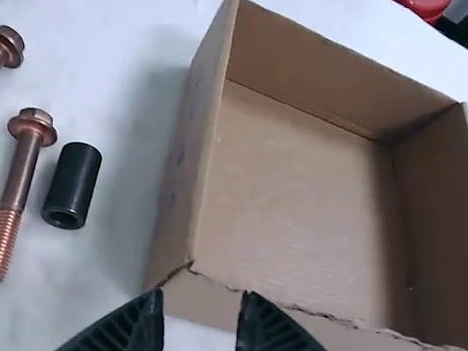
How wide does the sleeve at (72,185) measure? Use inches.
0.6 in
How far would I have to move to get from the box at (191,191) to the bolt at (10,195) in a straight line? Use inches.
2.7 in
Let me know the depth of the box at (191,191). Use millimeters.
161 mm
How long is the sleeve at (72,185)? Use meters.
0.036 m
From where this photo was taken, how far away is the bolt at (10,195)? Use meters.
0.169 m
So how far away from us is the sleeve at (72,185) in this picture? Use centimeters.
17.5 cm
